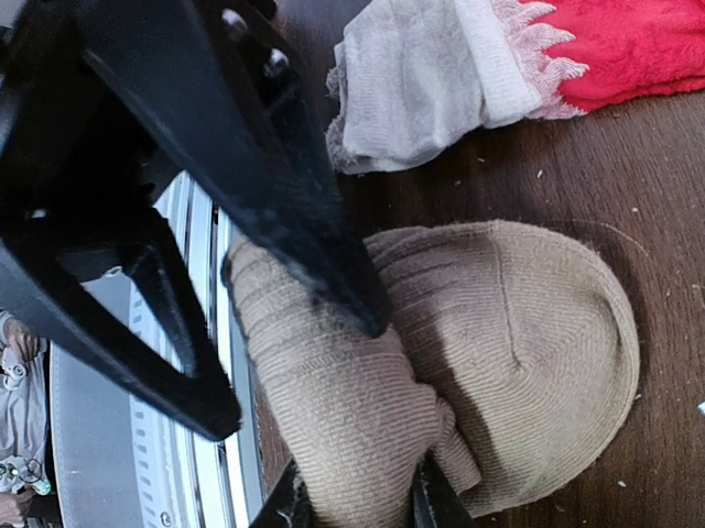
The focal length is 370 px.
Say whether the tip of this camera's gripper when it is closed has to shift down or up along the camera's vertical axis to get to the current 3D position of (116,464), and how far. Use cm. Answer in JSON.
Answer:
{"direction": "down", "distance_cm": 10.5}

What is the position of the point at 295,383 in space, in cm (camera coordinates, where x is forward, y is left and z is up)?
(6.8, 1.2, -2.3)

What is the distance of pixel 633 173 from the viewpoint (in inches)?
2.76

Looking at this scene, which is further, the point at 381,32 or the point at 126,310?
the point at 126,310

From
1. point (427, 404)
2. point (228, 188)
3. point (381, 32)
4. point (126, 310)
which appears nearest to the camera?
point (228, 188)

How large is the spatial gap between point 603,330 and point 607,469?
33mm

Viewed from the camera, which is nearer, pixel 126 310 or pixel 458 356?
pixel 458 356

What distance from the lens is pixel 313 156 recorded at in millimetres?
77

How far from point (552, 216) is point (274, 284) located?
66mm

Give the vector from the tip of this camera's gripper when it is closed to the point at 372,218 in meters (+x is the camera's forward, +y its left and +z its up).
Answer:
(0.023, -0.003, 0.068)

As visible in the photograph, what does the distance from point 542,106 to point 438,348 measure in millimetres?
65

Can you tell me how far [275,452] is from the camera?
12.4 centimetres

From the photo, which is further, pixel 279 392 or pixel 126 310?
pixel 126 310

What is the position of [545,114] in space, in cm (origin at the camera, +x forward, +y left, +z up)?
(8.4, -4.9, 3.8)

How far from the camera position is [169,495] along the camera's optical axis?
0.540 ft

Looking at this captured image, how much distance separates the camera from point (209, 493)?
14.4 centimetres

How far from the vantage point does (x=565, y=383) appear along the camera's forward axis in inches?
2.68

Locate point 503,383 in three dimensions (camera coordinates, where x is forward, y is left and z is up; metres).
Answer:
(0.074, -0.032, -0.027)

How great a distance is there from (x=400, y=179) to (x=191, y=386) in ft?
0.267

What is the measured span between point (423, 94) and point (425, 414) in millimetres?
87

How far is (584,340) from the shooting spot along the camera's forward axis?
6.7cm

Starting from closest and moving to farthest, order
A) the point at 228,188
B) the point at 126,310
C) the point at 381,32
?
the point at 228,188
the point at 381,32
the point at 126,310

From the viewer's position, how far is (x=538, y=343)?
0.240 feet

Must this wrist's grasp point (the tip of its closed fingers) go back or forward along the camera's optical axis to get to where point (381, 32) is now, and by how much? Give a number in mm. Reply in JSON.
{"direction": "forward", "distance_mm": 25}

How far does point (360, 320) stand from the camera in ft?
0.212

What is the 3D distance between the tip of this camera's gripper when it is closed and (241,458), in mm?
72

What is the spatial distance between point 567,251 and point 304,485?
0.072 metres
